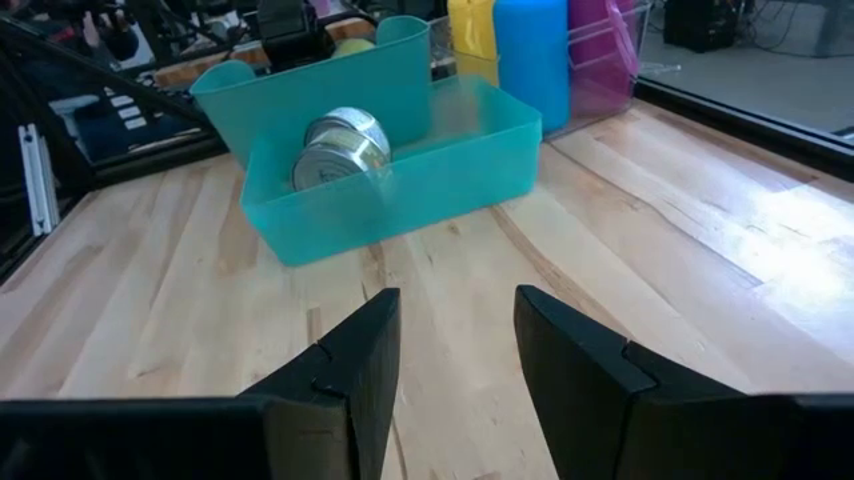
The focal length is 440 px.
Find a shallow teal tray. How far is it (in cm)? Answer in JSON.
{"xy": [463, 168], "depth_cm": 35.2}
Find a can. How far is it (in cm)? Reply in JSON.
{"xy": [342, 154], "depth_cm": 34.8}
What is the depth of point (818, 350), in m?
0.21
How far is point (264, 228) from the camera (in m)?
0.34
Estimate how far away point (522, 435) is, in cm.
21.1
